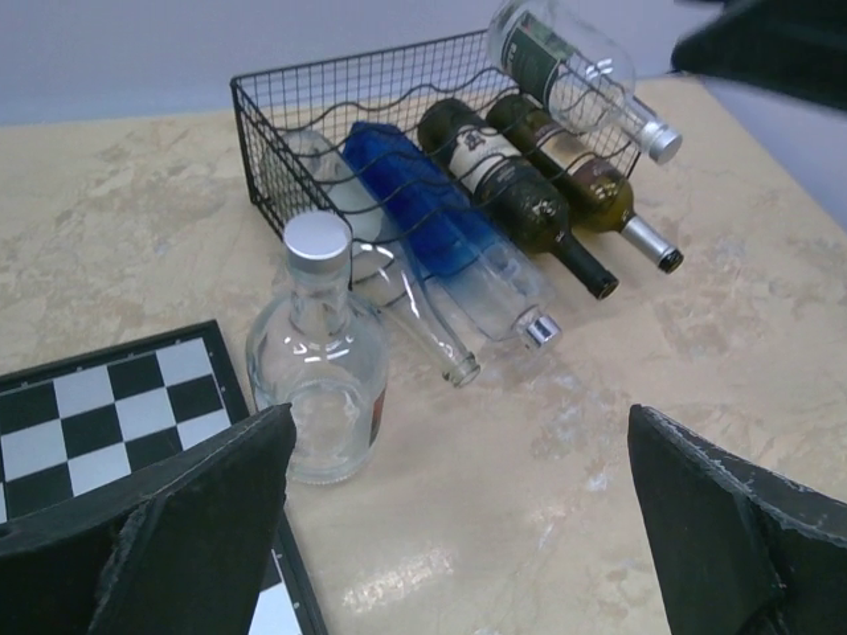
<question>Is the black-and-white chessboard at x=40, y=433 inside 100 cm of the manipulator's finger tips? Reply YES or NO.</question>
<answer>YES</answer>
